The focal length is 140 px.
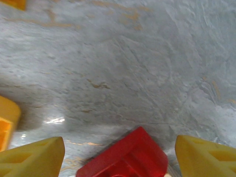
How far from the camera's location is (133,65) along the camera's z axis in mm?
94

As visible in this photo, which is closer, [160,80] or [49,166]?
[49,166]

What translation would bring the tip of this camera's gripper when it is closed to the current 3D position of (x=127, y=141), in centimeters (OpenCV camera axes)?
(0.5, 0.1, 0.6)

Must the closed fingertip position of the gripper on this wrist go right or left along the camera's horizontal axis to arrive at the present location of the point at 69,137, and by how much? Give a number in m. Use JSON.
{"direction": "left", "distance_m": 0.039}

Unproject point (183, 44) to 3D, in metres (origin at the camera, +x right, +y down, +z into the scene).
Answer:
(0.041, -0.028, 0.090)

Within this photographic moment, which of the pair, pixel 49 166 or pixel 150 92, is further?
pixel 150 92

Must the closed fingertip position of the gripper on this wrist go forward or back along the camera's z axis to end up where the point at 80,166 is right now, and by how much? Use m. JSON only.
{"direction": "forward", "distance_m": 0.024}

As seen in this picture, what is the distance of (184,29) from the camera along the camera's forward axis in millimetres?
87

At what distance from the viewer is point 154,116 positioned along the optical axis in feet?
0.338

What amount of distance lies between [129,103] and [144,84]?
0.017 m

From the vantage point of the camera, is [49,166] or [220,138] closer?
[49,166]

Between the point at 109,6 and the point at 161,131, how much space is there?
0.301 feet

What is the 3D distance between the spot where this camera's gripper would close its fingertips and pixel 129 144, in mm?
7

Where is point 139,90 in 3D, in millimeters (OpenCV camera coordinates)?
(14, 2, 99)

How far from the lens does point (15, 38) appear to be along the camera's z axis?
9.4 cm

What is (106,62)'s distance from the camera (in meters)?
0.095

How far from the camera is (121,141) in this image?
10.5 cm

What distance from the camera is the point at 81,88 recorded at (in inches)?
3.95

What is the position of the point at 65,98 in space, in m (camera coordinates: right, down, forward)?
(-0.038, 0.007, 0.103)

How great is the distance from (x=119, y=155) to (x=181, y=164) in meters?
0.038

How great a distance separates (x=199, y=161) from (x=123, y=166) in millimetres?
43

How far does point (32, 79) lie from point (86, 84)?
1.53 inches

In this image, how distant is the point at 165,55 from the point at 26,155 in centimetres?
9.5

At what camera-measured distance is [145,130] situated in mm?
106

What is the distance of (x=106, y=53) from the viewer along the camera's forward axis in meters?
0.094
